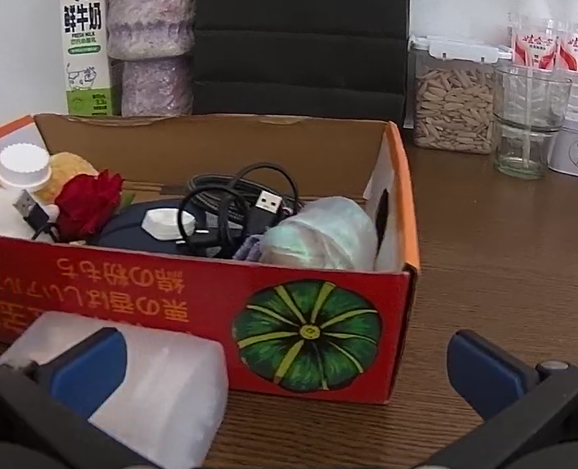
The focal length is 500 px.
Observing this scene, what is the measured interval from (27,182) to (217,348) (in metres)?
0.202

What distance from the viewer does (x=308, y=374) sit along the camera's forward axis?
208 mm

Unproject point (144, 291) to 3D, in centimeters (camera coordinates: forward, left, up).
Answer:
(19.8, 5.9, -2.4)

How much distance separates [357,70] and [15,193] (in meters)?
0.384

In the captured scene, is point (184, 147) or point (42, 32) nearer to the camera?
point (184, 147)

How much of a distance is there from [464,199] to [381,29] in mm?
214

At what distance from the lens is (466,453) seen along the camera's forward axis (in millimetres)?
63

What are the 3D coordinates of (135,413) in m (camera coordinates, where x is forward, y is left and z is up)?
(0.154, 0.051, -0.060)

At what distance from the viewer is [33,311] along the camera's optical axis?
217 mm

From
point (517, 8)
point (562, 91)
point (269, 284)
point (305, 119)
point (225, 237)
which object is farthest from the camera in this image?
point (517, 8)

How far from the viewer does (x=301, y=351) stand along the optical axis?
201mm

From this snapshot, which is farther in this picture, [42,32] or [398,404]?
[42,32]

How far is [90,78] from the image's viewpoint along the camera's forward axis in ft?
2.130

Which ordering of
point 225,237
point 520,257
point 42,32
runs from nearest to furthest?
point 225,237
point 520,257
point 42,32

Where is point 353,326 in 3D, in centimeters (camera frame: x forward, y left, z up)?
(19.2, -2.5, -3.6)

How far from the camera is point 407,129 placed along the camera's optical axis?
0.610m

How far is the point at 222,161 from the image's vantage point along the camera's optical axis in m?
0.413

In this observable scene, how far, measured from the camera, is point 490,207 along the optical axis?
41.3 cm

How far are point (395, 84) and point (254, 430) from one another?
0.433m

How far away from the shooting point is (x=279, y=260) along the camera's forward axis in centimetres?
24.3

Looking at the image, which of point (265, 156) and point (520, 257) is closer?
point (520, 257)

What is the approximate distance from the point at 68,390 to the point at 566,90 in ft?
1.660

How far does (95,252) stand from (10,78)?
0.806 metres
